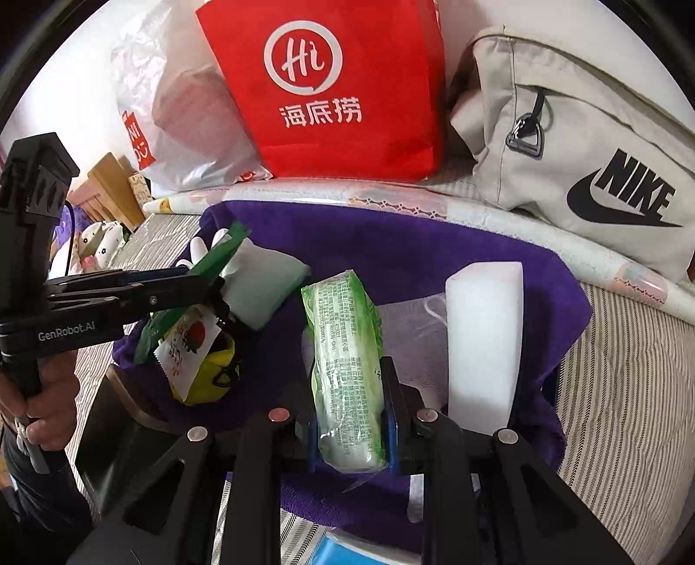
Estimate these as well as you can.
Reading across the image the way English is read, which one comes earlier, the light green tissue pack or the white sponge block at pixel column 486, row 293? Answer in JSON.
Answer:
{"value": "the light green tissue pack"}
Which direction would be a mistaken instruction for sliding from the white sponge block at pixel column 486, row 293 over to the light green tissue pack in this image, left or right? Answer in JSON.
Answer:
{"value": "right"}
